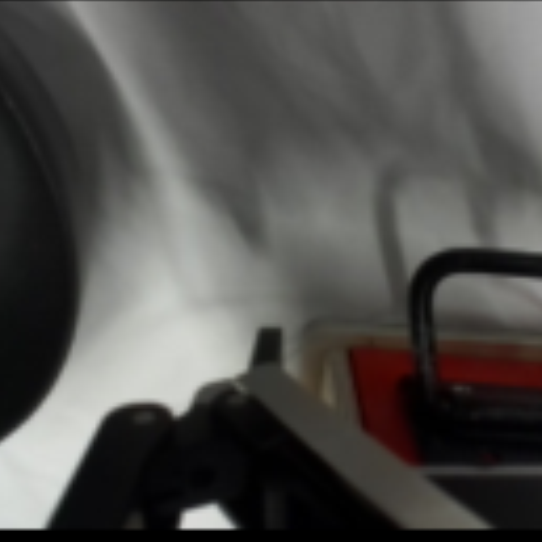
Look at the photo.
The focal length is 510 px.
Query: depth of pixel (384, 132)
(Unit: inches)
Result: Close to 7 in.
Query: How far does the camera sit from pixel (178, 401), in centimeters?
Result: About 24 cm.
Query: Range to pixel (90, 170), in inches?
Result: Its depth is about 8 in.
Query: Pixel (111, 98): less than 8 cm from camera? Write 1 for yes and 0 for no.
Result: 0
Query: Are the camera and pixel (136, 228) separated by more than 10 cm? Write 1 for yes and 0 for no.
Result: 1
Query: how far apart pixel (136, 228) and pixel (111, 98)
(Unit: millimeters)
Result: That's roughly 48 mm.
